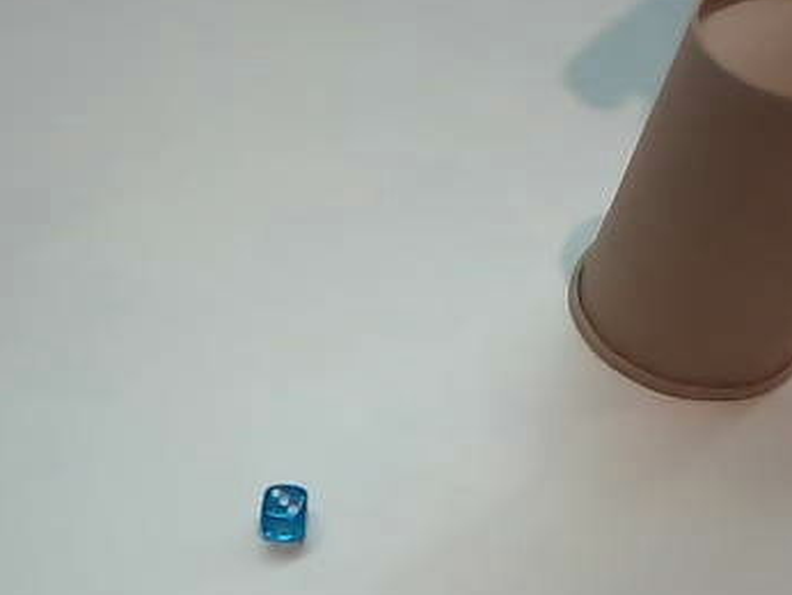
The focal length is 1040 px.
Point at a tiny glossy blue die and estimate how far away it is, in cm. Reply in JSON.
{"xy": [284, 506], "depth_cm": 26.3}
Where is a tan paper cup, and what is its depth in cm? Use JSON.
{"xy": [701, 282], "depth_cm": 27.4}
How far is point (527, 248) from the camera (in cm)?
33.4
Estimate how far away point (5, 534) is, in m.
0.274
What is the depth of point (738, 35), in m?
0.248
